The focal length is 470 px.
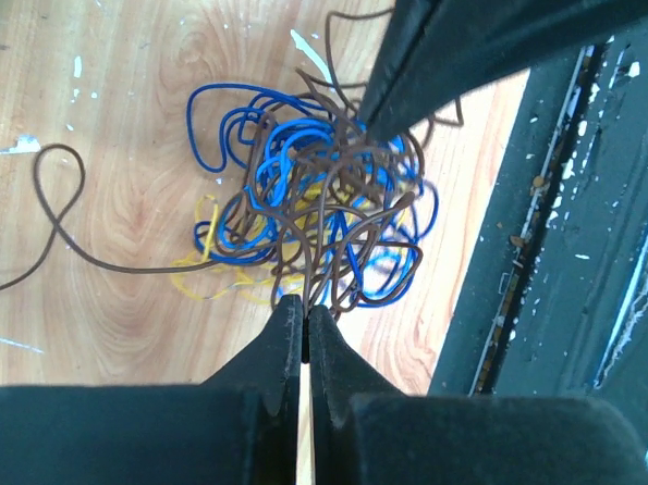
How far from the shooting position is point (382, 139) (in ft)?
0.458

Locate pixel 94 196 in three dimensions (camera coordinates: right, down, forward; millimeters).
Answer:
(-107, -21, 214)

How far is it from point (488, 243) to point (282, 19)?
159 mm

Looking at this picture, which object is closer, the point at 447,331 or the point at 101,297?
the point at 101,297

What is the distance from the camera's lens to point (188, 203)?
22.4cm

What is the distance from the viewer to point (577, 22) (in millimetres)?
116

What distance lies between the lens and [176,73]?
0.214 meters

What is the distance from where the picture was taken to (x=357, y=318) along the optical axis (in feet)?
0.818

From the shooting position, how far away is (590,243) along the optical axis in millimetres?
272

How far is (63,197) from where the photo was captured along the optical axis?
21.2 centimetres

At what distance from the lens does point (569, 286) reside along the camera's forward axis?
0.274 metres

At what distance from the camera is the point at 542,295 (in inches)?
10.72

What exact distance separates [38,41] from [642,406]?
1.259ft

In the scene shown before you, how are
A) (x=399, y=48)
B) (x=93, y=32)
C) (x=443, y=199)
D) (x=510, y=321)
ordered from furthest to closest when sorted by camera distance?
(x=510, y=321)
(x=443, y=199)
(x=93, y=32)
(x=399, y=48)

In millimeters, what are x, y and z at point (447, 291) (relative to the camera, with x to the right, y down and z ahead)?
(67, 27, 258)

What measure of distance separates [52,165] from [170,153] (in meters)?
0.052

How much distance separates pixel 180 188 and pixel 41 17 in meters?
0.092

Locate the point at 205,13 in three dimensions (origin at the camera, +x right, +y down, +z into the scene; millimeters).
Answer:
(-54, -104, 213)

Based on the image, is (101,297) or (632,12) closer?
(632,12)

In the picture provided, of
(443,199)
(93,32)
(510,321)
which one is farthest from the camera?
(510,321)

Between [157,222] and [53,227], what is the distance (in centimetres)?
4.7

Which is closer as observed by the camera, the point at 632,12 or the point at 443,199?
the point at 632,12

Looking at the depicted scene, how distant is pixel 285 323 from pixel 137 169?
0.444ft
